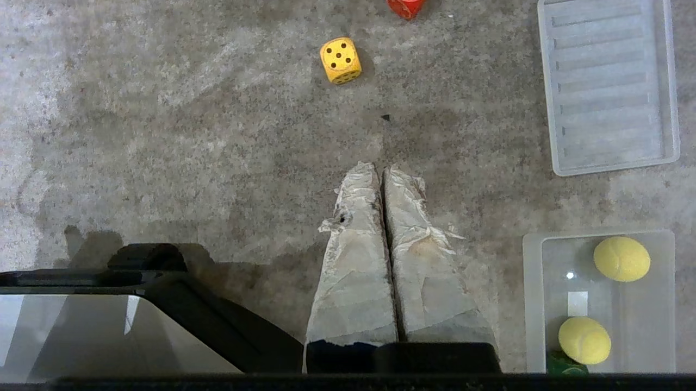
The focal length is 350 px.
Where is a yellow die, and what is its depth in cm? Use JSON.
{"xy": [340, 60], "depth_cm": 49.8}
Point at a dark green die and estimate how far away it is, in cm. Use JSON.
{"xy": [566, 364], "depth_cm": 51.7}
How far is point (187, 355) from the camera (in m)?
0.329
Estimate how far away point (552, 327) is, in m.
0.555
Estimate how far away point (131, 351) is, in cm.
33.2
